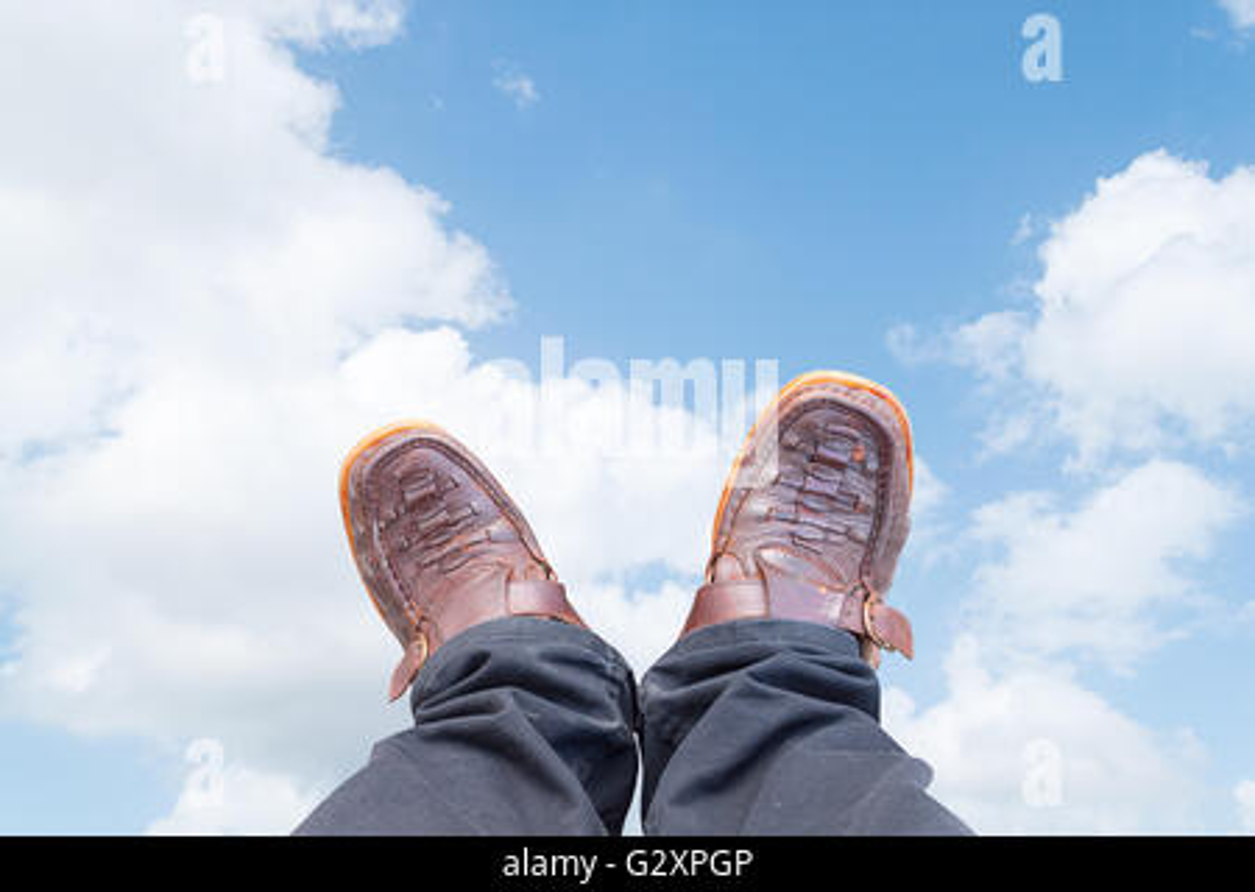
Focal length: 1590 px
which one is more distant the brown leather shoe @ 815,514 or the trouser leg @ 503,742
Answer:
The more distant is the brown leather shoe.
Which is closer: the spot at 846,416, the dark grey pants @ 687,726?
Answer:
Pretty sure it's the dark grey pants @ 687,726.
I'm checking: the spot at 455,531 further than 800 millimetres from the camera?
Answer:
Yes.
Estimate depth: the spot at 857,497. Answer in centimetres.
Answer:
The camera is 107.0 centimetres from the spot at 857,497.
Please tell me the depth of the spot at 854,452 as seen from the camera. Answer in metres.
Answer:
1.075 metres from the camera.
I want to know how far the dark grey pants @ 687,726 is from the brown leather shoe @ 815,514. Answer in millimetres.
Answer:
I get 245 millimetres.
